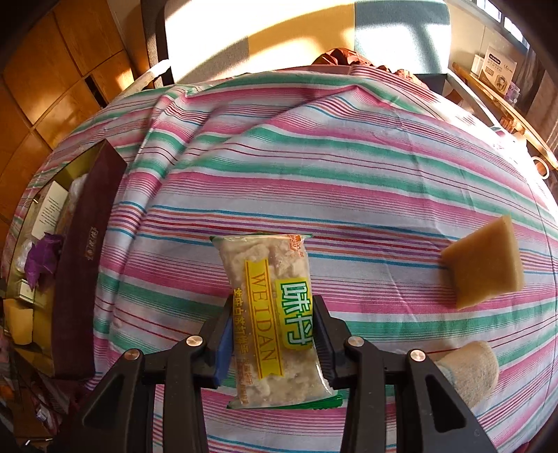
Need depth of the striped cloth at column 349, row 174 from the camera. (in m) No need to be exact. 0.19 metres.
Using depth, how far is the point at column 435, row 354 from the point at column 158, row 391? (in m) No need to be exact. 0.22 metres.
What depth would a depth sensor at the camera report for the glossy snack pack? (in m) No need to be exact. 0.10 metres.
